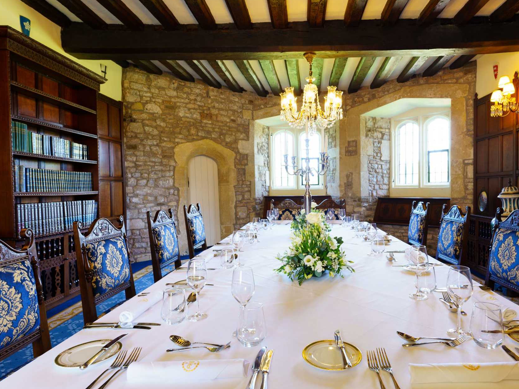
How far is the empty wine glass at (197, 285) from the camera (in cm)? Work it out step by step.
Opposite edges: (196, 258), (197, 321)
True span across the view ≈ 25.1 cm
Span in the image = √((197 - 196)² + (321 - 258)²) = 63 px
Focal length ≈ 300 px
Distance = focal length × true span / span in the image = 300 × 25.1 / 63 = 119.5 cm
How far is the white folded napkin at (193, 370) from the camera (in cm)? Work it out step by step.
Opposite edges: (126, 373), (245, 369)
True span across the view ≈ 29.9 cm
Span in the image = √((245 - 126)² + (373 - 369)²) = 119 px
Distance = focal length × true span / span in the image = 300 × 29.9 / 119 = 75.4 cm
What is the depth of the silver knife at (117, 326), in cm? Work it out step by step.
Opposite edges: (84, 325), (151, 326)
True span across the view ≈ 23.4 cm
Span in the image = √((151 - 84)² + (326 - 325)²) = 67 px
Distance = focal length × true span / span in the image = 300 × 23.4 / 67 = 104.8 cm
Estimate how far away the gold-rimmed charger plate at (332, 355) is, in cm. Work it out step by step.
Opposite edges: (302, 355), (362, 355)
True span across the view ≈ 17.1 cm
Span in the image = 362 - 302 = 60 px
Distance = focal length × true span / span in the image = 300 × 17.1 / 60 = 85.5 cm
